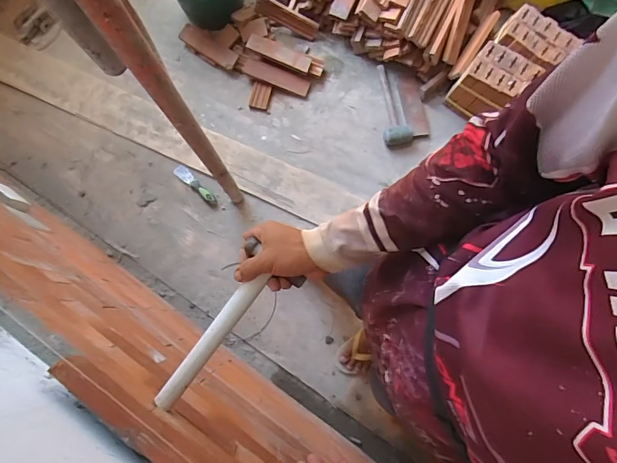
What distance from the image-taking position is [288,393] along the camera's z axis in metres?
1.256

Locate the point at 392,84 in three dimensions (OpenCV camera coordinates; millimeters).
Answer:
(293, -514, 1475)

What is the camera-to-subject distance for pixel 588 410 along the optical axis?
0.226 m

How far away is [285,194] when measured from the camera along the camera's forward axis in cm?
139.0

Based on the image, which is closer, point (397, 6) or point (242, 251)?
point (242, 251)

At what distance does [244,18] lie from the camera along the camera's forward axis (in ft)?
4.767

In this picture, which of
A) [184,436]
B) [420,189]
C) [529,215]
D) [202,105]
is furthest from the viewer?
[202,105]

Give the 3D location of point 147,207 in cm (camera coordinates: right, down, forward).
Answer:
(-53.9, -8.1, 135.7)

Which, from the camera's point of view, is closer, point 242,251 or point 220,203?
point 242,251

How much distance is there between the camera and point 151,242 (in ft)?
4.374

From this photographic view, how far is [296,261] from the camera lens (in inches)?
19.46

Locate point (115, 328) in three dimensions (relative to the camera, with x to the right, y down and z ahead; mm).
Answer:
(-331, 167, 695)

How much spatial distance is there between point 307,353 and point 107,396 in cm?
89.2

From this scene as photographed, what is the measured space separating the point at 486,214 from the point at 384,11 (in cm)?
112.6

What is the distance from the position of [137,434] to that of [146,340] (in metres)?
0.340

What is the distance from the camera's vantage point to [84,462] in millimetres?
387

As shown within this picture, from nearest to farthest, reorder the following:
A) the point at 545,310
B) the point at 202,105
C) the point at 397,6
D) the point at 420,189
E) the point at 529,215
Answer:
the point at 545,310 < the point at 529,215 < the point at 420,189 < the point at 397,6 < the point at 202,105

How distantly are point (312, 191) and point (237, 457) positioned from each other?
0.948 meters

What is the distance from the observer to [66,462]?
1.218 feet

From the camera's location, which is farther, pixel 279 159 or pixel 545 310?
pixel 279 159

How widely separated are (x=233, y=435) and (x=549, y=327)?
513 millimetres

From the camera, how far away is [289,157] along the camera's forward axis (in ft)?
4.608

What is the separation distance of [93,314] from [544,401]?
663 mm
